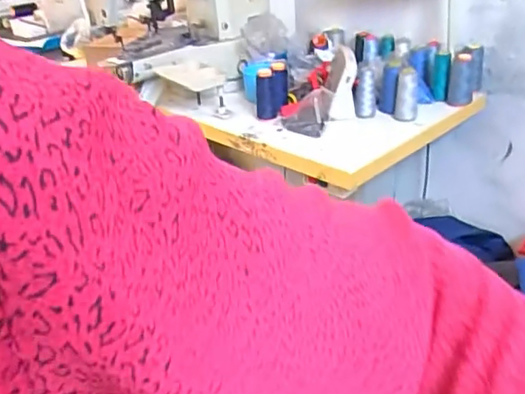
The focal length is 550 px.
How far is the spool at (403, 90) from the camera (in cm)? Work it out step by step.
Endpoints: (411, 66), (404, 121)
Actual span ≈ 12.1 cm
Span in the image = √((411 − 404)² + (121 − 66)²) = 55 px
Distance = focal length × actual span / span in the image = 550 × 12.1 / 55 = 121.0 cm
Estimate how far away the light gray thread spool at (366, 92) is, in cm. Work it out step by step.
Endpoints: (365, 66), (365, 118)
Actual span ≈ 11.5 cm
Span in the image = 118 − 66 = 52 px
Distance = focal length × actual span / span in the image = 550 × 11.5 / 52 = 121.6 cm
